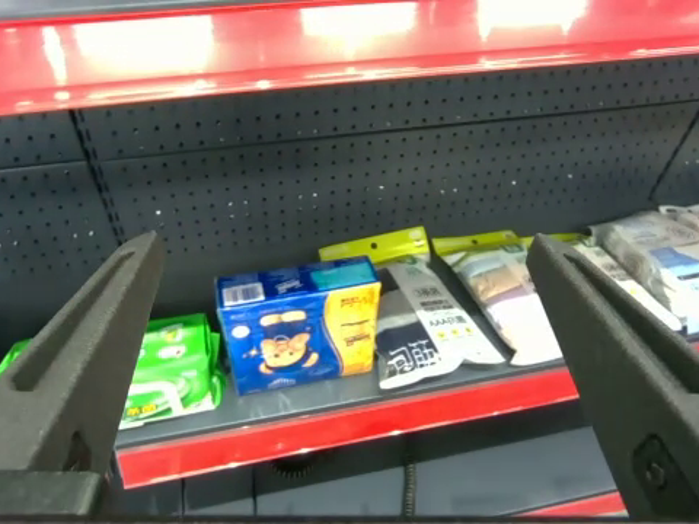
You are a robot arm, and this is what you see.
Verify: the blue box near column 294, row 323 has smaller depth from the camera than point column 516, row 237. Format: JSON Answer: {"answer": true}
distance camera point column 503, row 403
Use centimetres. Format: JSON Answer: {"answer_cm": 56.9}
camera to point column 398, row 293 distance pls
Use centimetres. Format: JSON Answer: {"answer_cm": 61.0}
